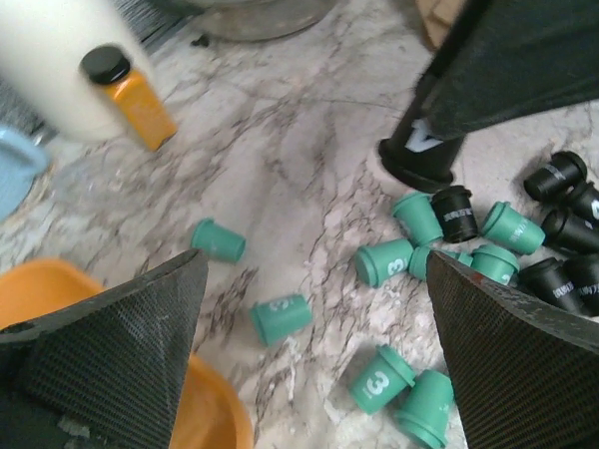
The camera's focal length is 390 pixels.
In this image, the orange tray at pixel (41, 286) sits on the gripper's left.
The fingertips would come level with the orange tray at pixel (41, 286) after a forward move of 73 mm.
